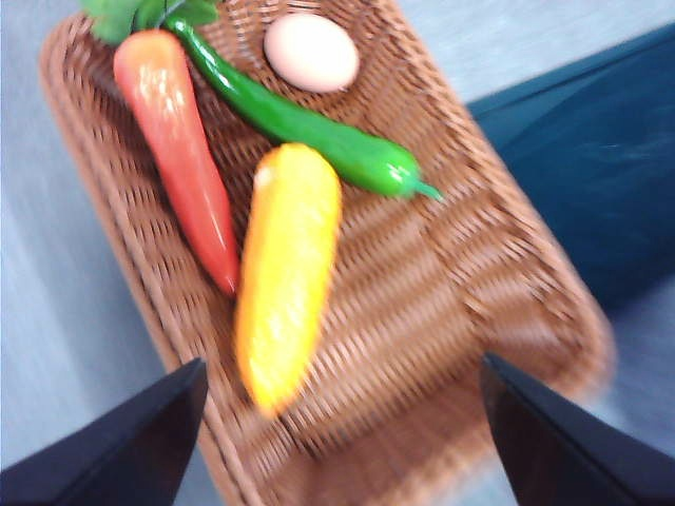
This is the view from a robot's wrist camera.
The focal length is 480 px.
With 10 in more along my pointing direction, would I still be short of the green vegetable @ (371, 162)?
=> No.
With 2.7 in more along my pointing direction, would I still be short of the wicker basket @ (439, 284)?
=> Yes.
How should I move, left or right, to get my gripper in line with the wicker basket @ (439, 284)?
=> right
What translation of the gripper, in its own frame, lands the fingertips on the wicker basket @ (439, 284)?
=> Right 2.2 in, then down 2.0 in, then forward 6.5 in.
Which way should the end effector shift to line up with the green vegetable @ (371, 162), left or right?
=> right
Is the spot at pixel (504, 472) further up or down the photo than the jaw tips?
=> Down.
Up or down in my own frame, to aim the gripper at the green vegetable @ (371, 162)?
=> Up.
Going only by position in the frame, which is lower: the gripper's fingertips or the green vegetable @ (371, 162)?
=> The gripper's fingertips.
